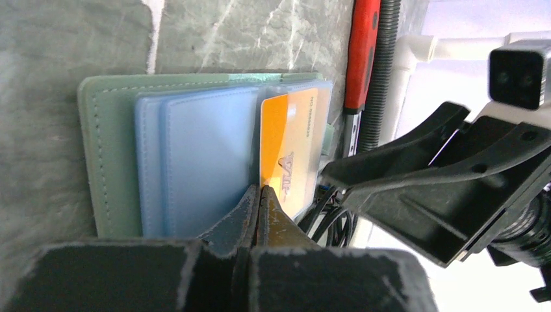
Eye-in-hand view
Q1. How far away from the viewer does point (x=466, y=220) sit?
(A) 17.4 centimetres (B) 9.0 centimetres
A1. A

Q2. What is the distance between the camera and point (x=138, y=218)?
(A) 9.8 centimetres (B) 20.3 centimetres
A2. A

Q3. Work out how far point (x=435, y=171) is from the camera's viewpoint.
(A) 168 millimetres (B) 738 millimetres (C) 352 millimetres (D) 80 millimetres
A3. A

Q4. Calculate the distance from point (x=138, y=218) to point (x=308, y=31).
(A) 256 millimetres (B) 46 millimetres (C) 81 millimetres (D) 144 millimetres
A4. D

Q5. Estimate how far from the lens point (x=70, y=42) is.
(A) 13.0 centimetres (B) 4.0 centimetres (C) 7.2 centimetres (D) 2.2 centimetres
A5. C

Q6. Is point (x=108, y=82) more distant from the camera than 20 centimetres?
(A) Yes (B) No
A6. B

